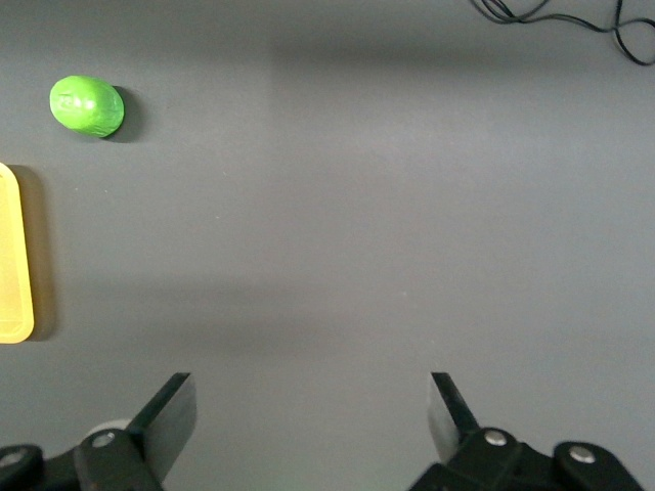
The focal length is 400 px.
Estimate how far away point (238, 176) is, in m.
0.555
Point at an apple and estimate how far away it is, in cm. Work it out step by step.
Pixel: (87, 106)
Endpoints: (80, 133), (93, 78)
Size in the image = √((93 − 80)² + (133 − 78)²) = 57 px
True size ≈ 7.1 cm
Depth = focal length × true size / size in the image = 400 × 7.1 / 57 = 49.8 cm
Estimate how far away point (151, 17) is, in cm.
52.4
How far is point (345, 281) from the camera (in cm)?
57.7
